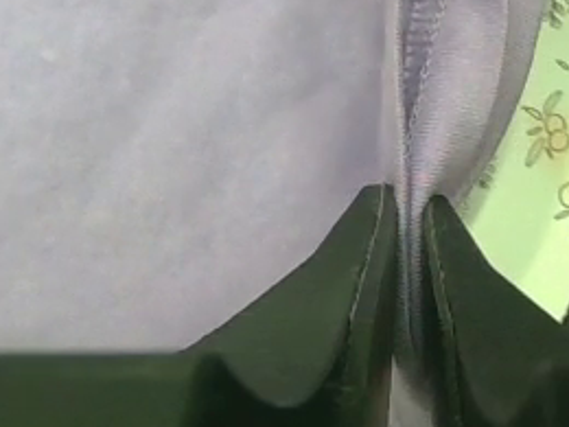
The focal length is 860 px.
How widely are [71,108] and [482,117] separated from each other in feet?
0.290

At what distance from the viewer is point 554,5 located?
0.640ft

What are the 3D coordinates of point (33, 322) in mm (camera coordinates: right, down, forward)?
(-48, 21, 181)

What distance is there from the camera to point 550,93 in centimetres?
19.2

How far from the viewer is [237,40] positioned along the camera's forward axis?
190mm

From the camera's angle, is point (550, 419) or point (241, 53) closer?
point (550, 419)

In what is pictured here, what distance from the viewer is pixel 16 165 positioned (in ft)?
0.607

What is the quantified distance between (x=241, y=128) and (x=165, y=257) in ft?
0.102

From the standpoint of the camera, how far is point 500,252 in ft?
0.612

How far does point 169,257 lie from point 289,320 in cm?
9.5

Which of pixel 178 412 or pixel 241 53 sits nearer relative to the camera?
pixel 178 412

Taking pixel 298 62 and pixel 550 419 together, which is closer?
pixel 550 419

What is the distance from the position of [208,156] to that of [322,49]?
35mm

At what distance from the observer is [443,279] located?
0.104m

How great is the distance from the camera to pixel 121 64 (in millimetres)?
189

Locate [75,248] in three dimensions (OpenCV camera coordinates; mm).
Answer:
(-41, 6, 183)

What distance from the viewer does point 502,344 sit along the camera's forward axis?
0.272 ft
